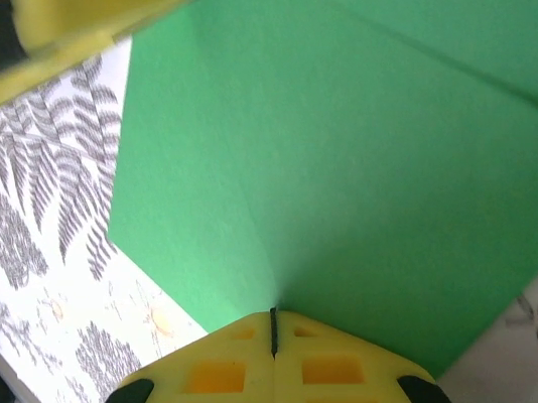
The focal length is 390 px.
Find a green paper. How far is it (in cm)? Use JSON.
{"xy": [314, 165], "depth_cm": 7.6}
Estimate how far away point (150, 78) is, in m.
0.095
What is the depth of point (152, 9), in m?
0.063
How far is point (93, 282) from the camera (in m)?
0.147
